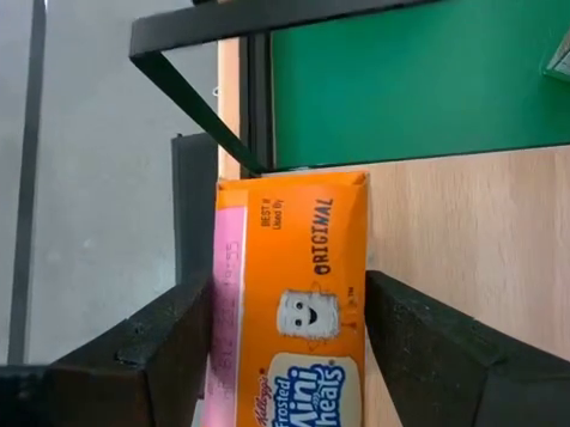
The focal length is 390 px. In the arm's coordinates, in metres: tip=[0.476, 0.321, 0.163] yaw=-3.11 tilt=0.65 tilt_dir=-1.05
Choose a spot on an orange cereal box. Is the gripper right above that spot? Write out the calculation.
Orange cereal box: pixel (286, 363)
Where the gripper would land: (289, 286)
Error right in the image: about 0.003 m
Error up in the image: about -0.018 m
Image right, in the arm's axes = (cos(yaw), sin(yaw)) = (cos(-3.11), sin(-3.11)) = (-1.000, -0.032)
Image up, in the arm's axes = (-sin(yaw), cos(yaw)) = (0.032, -1.000)
Move = error right * image right + error up * image up = 0.003 * (-1.000, -0.032) + (-0.018) * (0.032, -1.000) = (-0.004, 0.018) m
Goal = tip + move = (0.476, 0.321) + (-0.004, 0.018) = (0.472, 0.339) m
Distance to move = sqrt((-0.004)^2 + 0.018^2) = 0.018 m
Lined up (within 0.02 m)? 0.018 < 0.02, so yes
